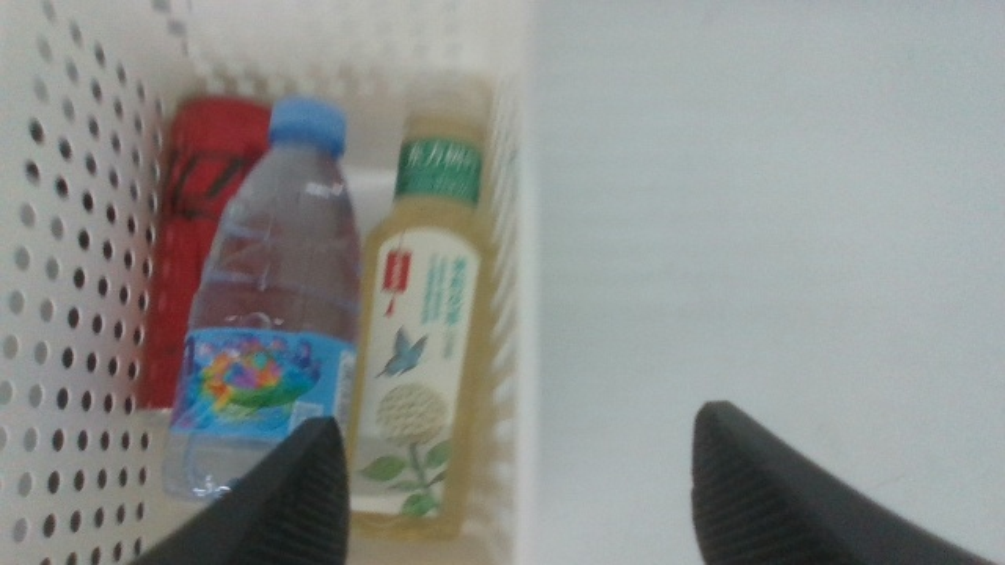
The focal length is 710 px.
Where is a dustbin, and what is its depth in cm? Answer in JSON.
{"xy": [65, 314], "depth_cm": 26.6}
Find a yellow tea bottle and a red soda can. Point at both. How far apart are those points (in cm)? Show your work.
Yellow tea bottle: pixel (427, 314), depth ≈ 30.3 cm
Red soda can: pixel (198, 220), depth ≈ 32.1 cm
Offset across the image ≈ 11.3 cm
Depth offset = 32.1 - 30.3 = 1.8 cm
Total distance = √(offset across the image² + depth offset²) = √(11.3² + 1.8²) = 11.4 cm
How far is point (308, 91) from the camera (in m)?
0.348
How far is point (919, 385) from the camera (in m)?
0.370
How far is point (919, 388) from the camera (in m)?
0.369
